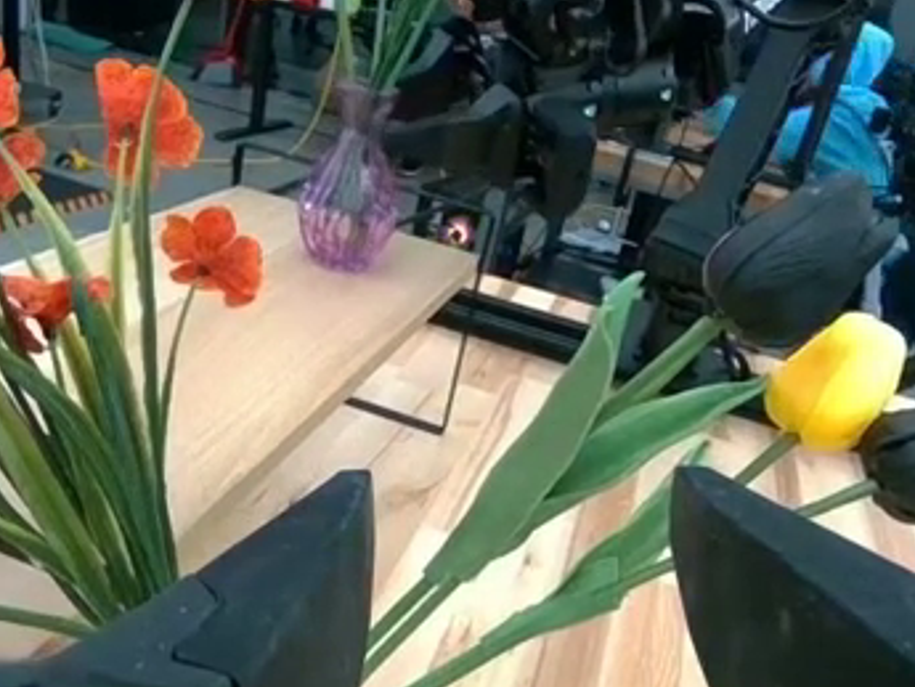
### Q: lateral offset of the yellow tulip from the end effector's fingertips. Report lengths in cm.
10.9 centimetres to the right

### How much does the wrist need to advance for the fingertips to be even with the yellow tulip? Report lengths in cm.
15.2 centimetres

